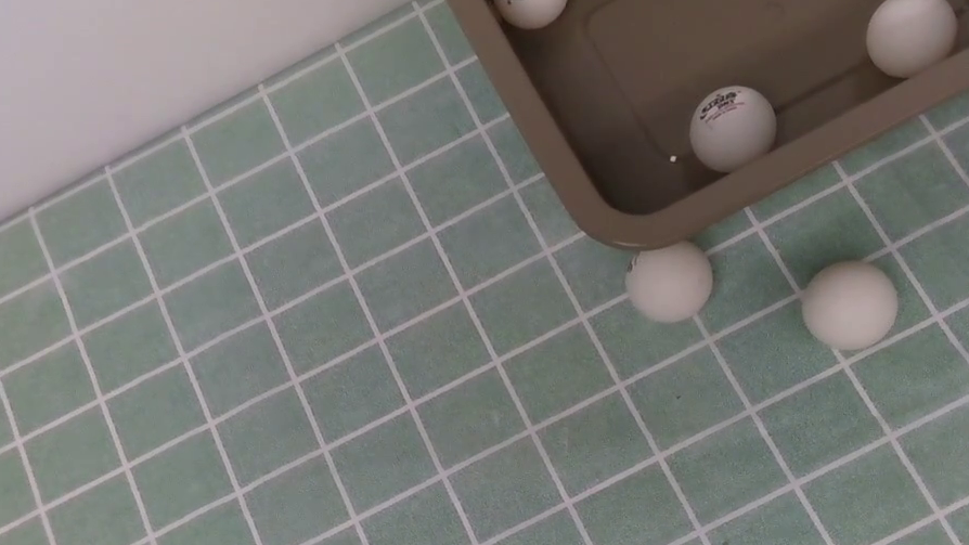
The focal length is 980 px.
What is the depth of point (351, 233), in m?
0.512
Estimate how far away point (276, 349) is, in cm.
50.2
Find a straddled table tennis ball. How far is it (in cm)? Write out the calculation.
Location: (850, 293)
Endpoints: (850, 261), (850, 350)
Apparent size = 350 - 261 = 89 px
Real size ~ 3.9 cm
Distance = focal length * real size / apparent size = 980 * 3.9 / 89 = 42.9 cm
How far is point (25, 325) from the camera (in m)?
0.527
